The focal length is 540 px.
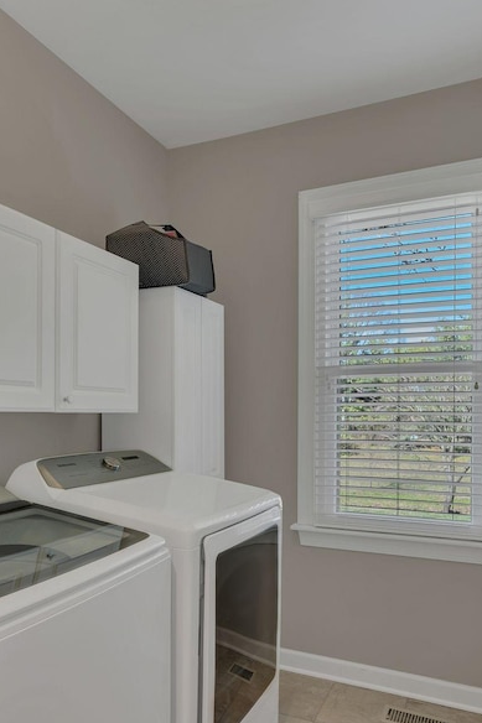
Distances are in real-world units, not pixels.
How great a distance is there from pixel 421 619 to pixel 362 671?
15.5 inches

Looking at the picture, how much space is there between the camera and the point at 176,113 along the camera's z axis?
9.17 ft

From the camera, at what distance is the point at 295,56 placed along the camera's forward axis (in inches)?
92.4

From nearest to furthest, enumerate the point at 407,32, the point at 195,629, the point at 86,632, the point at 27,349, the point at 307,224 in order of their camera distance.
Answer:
the point at 86,632, the point at 195,629, the point at 27,349, the point at 407,32, the point at 307,224

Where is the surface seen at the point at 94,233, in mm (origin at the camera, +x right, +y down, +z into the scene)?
(-649, -557, 2509)

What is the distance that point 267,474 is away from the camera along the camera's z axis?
107 inches

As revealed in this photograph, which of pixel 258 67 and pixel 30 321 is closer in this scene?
pixel 30 321

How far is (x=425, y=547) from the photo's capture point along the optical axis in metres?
2.35

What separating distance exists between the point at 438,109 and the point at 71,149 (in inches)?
63.6

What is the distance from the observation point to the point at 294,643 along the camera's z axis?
2594mm

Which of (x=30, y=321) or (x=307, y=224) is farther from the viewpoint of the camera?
(x=307, y=224)

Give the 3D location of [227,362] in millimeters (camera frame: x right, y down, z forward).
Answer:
(-69, 17, 2889)

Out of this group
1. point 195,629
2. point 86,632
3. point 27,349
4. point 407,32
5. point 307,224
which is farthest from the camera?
point 307,224

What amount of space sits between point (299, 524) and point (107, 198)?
179 cm

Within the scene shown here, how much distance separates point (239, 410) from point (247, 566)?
3.88ft

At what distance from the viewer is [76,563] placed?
1.13m

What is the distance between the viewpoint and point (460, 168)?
2434mm

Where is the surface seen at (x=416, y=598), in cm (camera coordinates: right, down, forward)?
(81, 109, 236)

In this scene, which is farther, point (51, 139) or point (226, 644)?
point (51, 139)

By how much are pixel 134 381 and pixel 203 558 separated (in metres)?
0.97

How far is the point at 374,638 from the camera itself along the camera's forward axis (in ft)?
7.94

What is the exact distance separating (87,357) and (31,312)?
0.97 feet

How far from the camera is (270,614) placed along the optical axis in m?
1.90
